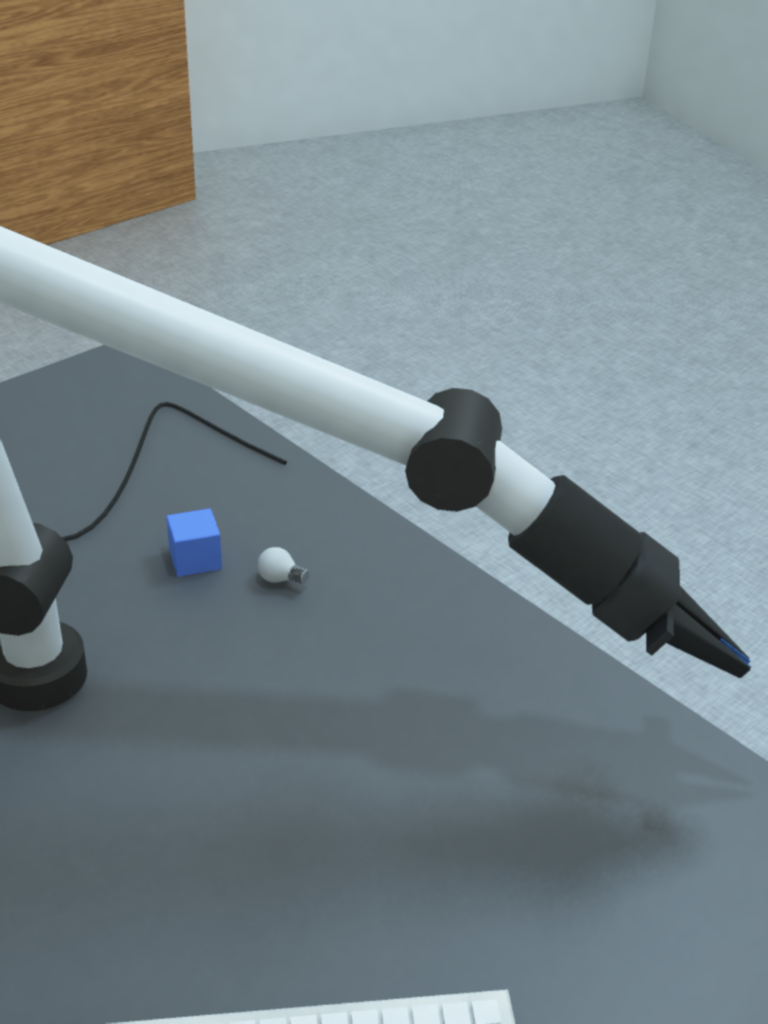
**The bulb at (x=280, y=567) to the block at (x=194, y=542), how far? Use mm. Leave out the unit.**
80

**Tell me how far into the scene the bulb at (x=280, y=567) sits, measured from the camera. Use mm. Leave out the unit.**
1161

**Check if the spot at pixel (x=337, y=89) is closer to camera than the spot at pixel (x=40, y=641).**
no

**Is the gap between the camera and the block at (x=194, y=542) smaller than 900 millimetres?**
no

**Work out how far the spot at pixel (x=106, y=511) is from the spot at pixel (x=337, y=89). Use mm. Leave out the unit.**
3222

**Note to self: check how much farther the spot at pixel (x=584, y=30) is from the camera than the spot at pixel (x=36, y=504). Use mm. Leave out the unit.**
3143

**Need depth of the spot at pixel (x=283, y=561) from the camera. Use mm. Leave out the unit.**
1162

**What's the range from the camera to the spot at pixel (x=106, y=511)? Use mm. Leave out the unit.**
1252

